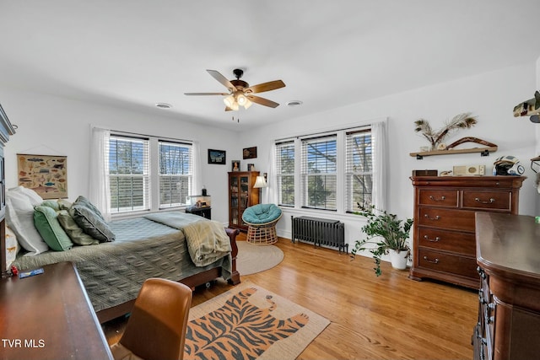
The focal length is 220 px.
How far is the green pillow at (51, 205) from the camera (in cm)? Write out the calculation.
Endpoints: (41, 203), (59, 209)
Real span ≈ 20.4 cm
Span in pixels = √((59 - 41)² + (209 - 203)²) = 19 px
Depth = focal length × real span / span in pixels = 220 × 20.4 / 19 = 236.2 cm
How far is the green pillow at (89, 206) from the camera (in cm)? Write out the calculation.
Endpoints: (73, 202), (104, 218)
Real span ≈ 39.2 cm
Span in pixels = √((104 - 73)² + (218 - 202)²) = 35 px
Depth = focal length × real span / span in pixels = 220 × 39.2 / 35 = 246.4 cm
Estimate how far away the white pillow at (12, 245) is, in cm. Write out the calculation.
Endpoints: (7, 225), (8, 270)
Real span ≈ 29.8 cm
Span in pixels = √((8 - 7)² + (270 - 225)²) = 45 px
Depth = focal length × real span / span in pixels = 220 × 29.8 / 45 = 145.7 cm
